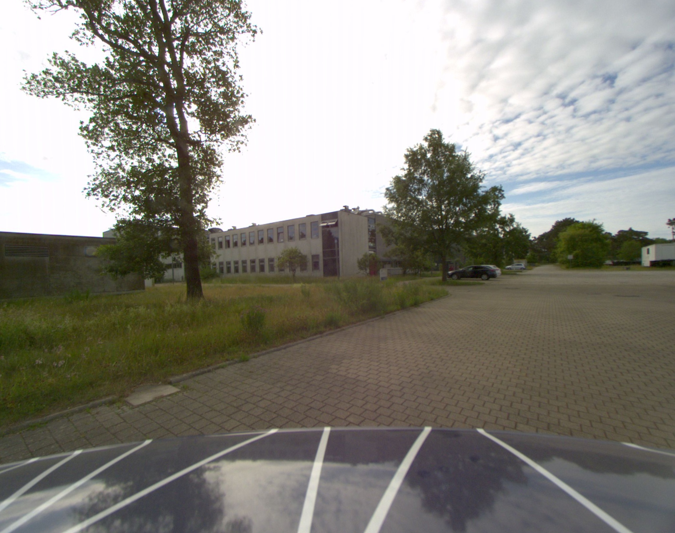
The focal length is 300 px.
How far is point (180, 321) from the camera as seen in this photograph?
7741 millimetres

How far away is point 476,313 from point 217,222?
10.6 meters

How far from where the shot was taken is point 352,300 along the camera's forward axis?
9.15 m

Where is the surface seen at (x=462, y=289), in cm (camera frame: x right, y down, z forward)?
(847, 161, 2053)

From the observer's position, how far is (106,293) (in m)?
19.4

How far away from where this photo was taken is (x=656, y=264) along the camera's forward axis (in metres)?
49.5

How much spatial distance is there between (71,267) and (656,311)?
28.1 metres

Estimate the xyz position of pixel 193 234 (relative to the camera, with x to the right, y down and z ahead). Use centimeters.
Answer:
(-573, -125, 1169)

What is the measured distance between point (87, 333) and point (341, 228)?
1166 inches

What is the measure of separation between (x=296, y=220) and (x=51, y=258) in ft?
79.4

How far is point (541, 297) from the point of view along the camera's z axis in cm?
1575

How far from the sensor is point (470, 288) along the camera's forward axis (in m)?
21.3

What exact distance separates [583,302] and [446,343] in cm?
1029

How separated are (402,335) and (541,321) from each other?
14.9ft

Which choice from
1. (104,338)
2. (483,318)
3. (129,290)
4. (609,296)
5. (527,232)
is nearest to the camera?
(104,338)

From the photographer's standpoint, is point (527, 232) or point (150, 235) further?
point (527, 232)

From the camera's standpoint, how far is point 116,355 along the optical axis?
4830 millimetres

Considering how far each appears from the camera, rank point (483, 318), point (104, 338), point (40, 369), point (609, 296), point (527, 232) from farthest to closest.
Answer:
point (527, 232), point (609, 296), point (483, 318), point (104, 338), point (40, 369)

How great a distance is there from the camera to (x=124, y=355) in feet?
15.7

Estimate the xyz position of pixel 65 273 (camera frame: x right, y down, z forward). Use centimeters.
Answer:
(-1672, 43, 1774)

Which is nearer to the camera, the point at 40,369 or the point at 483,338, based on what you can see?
the point at 40,369

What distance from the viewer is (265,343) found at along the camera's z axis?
5.54 metres

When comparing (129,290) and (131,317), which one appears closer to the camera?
(131,317)
